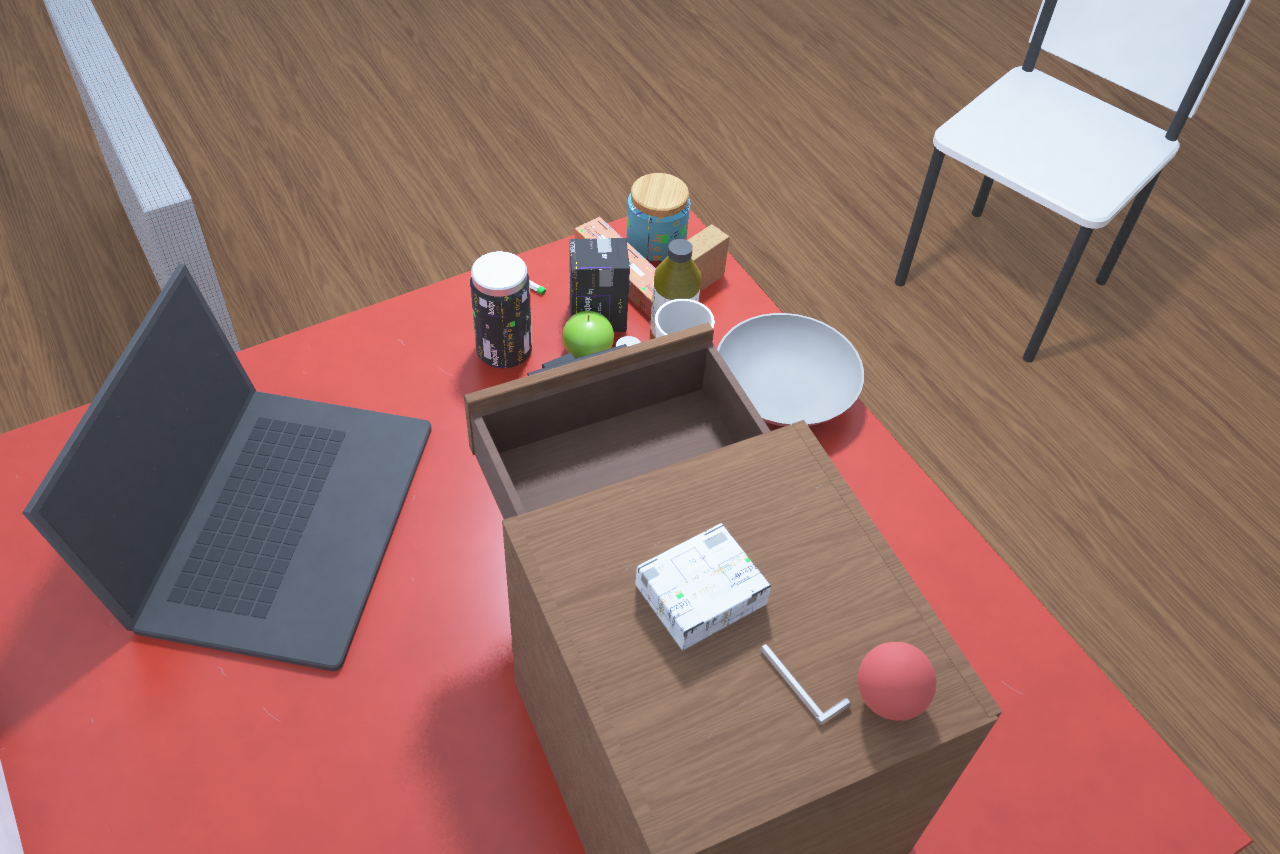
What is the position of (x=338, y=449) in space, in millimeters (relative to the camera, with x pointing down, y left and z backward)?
(27, 363, -1399)

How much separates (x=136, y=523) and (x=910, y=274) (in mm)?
2242

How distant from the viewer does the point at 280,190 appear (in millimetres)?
3124

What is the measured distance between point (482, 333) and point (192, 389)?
35.0 cm

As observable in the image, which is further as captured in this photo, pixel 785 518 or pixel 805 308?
pixel 805 308

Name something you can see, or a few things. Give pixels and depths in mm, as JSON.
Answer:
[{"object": "bowl", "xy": [793, 367], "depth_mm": 1530}, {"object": "hex key", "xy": [801, 691], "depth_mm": 902}]

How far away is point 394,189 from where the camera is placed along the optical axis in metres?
3.148

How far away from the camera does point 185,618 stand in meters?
1.248

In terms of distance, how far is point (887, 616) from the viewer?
3.134 ft

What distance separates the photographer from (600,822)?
0.988 m

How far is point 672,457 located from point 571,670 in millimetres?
315

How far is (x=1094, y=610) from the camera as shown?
2.415 meters

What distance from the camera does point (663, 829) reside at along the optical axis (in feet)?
2.742

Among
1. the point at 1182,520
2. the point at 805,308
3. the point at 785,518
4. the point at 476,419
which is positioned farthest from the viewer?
the point at 805,308

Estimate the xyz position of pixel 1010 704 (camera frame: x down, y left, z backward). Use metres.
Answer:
(0.297, -0.397, -1.243)

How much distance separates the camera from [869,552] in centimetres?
99.4

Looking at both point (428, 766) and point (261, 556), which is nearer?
point (428, 766)

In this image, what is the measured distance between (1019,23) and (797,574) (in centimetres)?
337.6
